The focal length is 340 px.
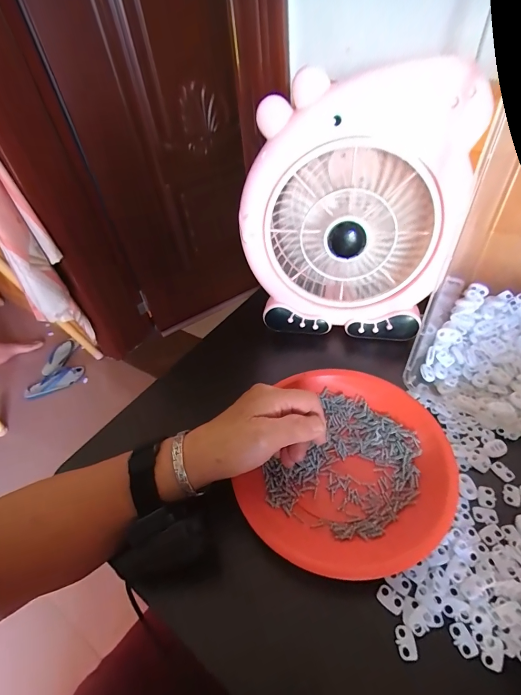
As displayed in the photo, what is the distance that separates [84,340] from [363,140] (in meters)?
1.507

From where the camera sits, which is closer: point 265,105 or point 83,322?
point 265,105

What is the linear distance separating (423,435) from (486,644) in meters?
0.152

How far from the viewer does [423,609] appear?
24.8 centimetres

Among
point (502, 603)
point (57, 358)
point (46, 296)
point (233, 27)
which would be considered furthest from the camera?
point (57, 358)

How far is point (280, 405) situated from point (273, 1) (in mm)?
428

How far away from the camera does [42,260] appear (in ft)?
3.628

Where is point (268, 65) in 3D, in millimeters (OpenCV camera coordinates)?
(10, -351, 426)

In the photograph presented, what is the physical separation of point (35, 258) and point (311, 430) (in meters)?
1.154

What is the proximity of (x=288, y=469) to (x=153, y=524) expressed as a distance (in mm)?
130

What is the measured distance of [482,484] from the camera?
31.2 cm

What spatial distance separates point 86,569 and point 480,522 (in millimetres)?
335

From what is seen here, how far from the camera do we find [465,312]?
1.317 feet

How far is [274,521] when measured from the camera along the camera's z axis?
0.295m

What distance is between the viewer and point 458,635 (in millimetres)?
241

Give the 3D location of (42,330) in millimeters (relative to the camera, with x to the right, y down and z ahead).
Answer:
(-1156, -88, 1811)

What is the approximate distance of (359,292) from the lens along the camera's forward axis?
19.19 inches

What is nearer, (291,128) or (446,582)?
(446,582)

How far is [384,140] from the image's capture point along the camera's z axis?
1.048 feet

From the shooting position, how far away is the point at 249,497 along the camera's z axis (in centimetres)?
30.1

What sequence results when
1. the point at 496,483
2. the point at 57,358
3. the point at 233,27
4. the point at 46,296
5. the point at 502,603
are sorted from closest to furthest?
the point at 502,603 → the point at 496,483 → the point at 233,27 → the point at 46,296 → the point at 57,358

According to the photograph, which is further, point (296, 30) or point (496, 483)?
point (296, 30)

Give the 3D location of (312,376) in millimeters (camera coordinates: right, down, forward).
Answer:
(59, 33, 387)
